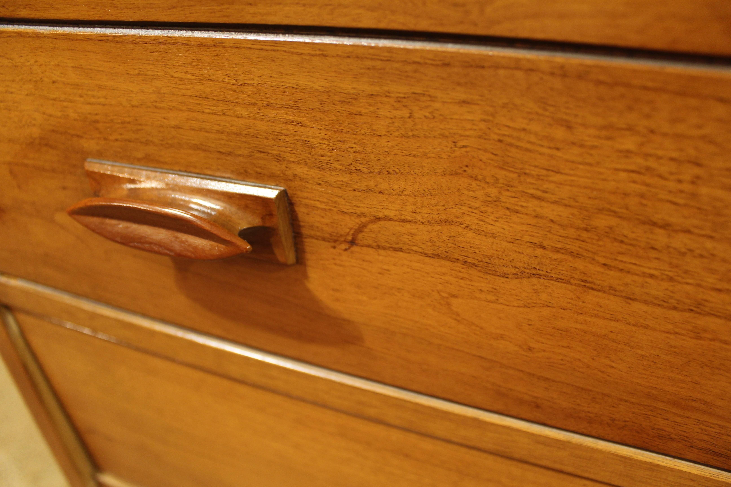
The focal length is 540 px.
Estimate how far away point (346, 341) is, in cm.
26.2
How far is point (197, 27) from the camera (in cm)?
21.0
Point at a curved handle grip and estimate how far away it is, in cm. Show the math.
Position in the image: (158, 228)
Edge pixels: (69, 208), (250, 250)
Size in the image = √((250 − 69)² + (250 − 208)²) = 186 px
Actual size ≈ 8.1 cm
Distance from the camera = focal length × actual size / size in the image = 540 × 8.1 / 186 = 23.5 cm
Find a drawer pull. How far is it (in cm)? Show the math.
Position in the image: (185, 214)
Edge pixels: (69, 207), (290, 229)
Size in the image = √((290 − 69)² + (229 − 207)²) = 222 px
Actual size ≈ 9.7 cm
Distance from the camera = focal length × actual size / size in the image = 540 × 9.7 / 222 = 23.6 cm
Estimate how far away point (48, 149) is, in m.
0.265
